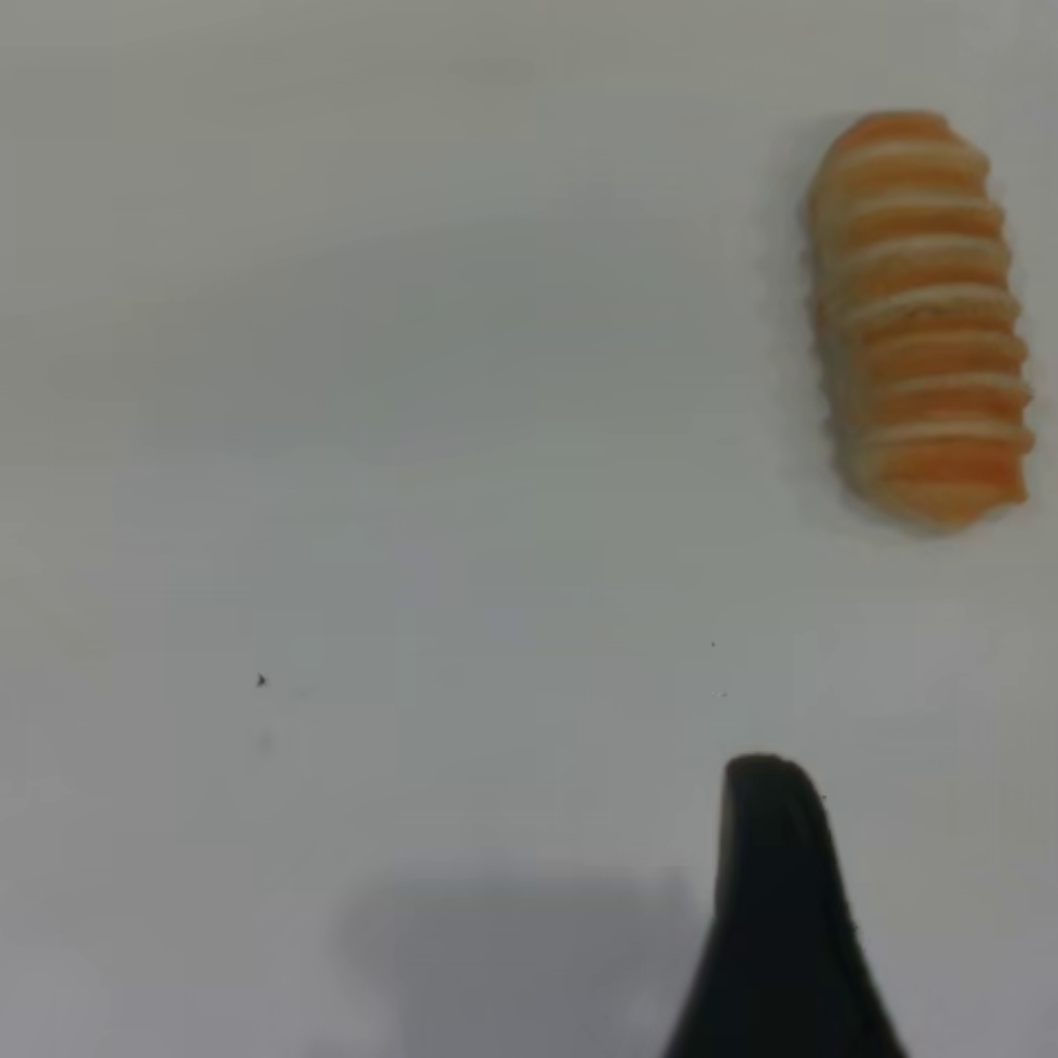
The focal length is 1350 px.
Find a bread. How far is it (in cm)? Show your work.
Location: (915, 307)
Edge pixels: (886, 112), (952, 528)
Size in pixels = √((952 - 886)² + (528 - 112)²) = 421 px
Actual size ≈ 15.1 cm
Distance from the camera = focal length · actual size / size in pixels = 1350 · 15.1 / 421 = 48.4 cm
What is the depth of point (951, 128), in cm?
48.4
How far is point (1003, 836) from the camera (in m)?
0.444
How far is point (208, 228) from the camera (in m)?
0.502
